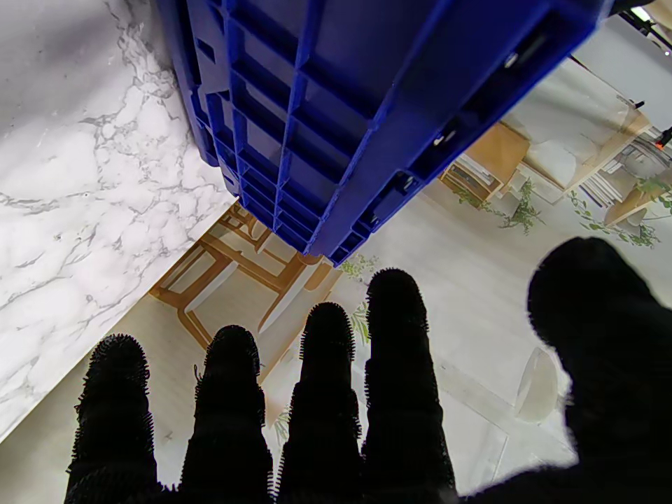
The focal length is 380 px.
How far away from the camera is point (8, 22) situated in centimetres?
12.3

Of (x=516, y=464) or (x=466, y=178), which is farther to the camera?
(x=466, y=178)

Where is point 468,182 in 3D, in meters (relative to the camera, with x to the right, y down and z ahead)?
(0.312, -0.165, 0.939)

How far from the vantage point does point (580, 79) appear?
1.198 metres

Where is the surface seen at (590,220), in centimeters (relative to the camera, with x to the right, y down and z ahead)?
(62.6, -7.7, 99.8)

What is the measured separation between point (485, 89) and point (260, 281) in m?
0.630

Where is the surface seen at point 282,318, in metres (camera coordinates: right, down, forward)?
(-0.095, 0.117, 0.663)

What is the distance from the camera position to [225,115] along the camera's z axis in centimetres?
18.9

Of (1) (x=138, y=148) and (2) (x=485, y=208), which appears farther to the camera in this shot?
(2) (x=485, y=208)

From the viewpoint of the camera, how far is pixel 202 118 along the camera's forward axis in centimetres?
19.6

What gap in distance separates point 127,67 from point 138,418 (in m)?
0.170

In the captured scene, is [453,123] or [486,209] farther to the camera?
[486,209]

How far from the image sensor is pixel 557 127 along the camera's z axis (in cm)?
106.2

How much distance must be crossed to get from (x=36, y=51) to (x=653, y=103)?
4.928 feet

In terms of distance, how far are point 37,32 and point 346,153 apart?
0.411 feet

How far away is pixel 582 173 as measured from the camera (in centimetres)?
101.7

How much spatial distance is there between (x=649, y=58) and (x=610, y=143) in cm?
30.5

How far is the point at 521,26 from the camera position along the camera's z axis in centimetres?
7.6

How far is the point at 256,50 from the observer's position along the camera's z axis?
0.423 feet

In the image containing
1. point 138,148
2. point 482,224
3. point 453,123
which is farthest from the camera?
point 482,224

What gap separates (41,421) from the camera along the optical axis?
0.468 meters

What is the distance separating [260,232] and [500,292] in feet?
1.590

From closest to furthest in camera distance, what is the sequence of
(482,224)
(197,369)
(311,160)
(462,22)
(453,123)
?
(462,22) < (453,123) < (311,160) < (197,369) < (482,224)
